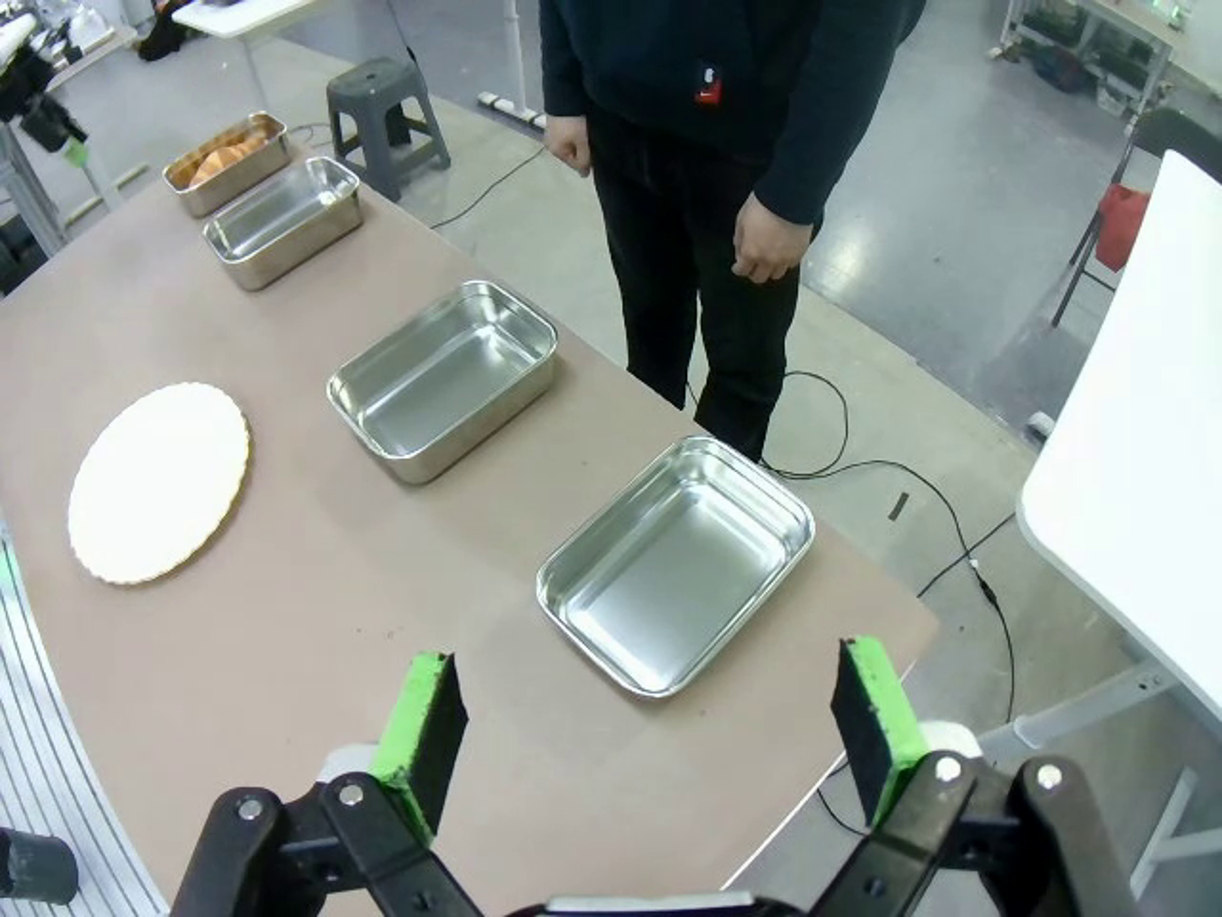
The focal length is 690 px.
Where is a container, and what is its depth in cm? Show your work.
Pixel: (447, 381)
Edge pixels: (363, 441), (534, 309)
Size in pixels = √((534 - 363)² + (441 - 309)²) = 216 px
True size ≈ 19.1 cm
Distance from the camera = focal length · true size / size in pixels = 690 · 19.1 / 216 = 61.0 cm
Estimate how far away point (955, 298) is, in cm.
190.6
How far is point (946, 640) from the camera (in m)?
1.353
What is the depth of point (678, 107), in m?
0.708
